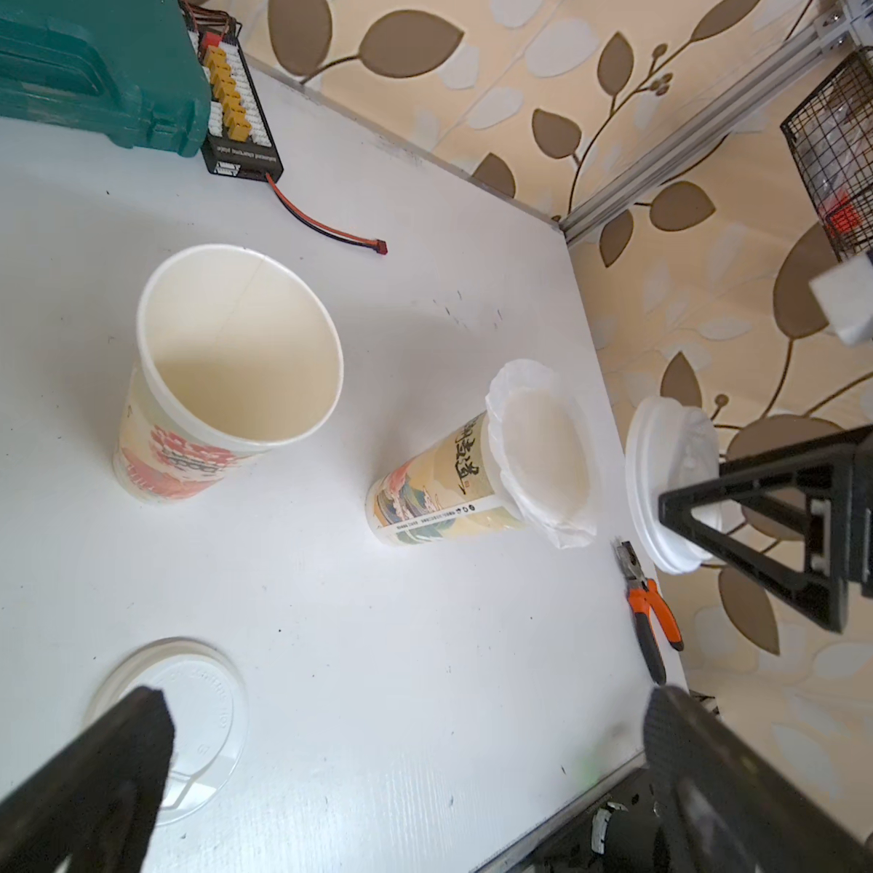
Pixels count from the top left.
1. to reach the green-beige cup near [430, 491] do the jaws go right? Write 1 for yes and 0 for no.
1
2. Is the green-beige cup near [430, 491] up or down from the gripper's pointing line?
Move down.
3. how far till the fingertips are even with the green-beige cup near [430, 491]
About 22.8cm, forward only.
